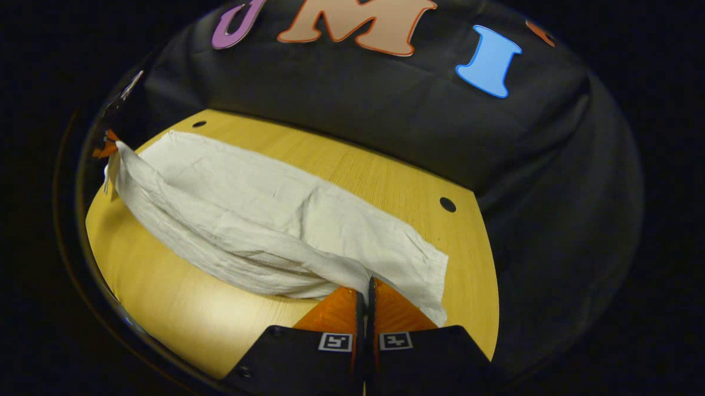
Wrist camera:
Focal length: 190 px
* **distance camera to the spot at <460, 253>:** 36 centimeters.
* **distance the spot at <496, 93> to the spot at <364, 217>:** 50 centimeters.
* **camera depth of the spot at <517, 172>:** 46 centimeters.
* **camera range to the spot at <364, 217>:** 36 centimeters.
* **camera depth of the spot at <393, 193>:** 46 centimeters.
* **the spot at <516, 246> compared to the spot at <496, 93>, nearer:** The spot at <496, 93>.
